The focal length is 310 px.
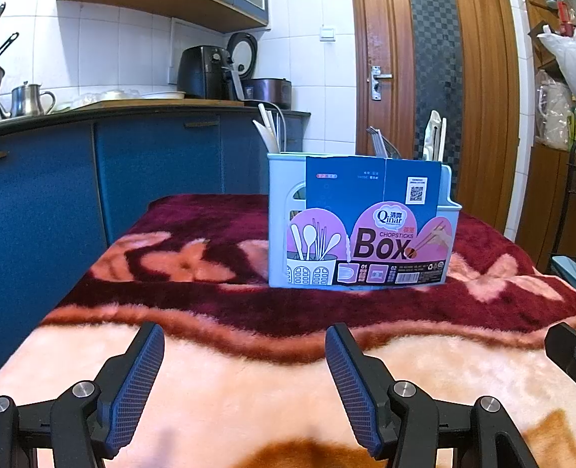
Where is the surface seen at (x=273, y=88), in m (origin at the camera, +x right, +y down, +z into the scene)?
(-0.053, -0.704, 1.386)

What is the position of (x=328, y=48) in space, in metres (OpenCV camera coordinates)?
(0.241, -0.973, 1.423)

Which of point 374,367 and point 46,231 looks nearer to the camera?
point 374,367

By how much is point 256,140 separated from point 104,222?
0.717 metres

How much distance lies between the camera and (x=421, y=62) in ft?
4.128

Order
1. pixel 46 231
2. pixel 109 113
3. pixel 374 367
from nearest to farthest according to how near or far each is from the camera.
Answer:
pixel 374 367 < pixel 46 231 < pixel 109 113

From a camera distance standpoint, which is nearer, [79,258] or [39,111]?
[79,258]

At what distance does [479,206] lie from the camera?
1.372m

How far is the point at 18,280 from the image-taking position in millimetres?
415

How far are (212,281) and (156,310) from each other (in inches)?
3.48

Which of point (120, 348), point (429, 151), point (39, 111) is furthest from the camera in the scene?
point (39, 111)

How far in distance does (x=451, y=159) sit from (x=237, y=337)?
1.518 m

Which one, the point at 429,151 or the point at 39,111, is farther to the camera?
the point at 39,111

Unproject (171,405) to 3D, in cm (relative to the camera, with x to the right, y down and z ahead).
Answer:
(-6.1, 9.4, 14.2)

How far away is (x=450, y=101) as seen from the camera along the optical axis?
1.274 meters

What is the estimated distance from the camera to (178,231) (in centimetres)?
38.5

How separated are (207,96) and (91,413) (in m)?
1.260

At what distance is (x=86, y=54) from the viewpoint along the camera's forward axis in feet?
2.788

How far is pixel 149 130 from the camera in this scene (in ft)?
2.226

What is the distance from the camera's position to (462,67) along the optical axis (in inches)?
46.77

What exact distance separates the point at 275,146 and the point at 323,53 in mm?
1479

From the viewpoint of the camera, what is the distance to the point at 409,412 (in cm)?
6.6

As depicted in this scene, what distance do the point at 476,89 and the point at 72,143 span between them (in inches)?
63.91
